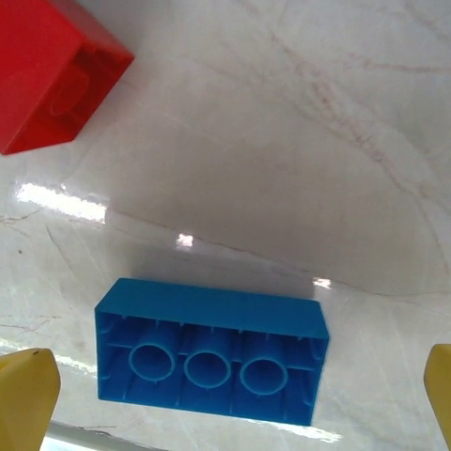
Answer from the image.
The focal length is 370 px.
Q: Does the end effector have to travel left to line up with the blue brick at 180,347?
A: Yes
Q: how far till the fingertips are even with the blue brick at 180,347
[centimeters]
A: 1.2
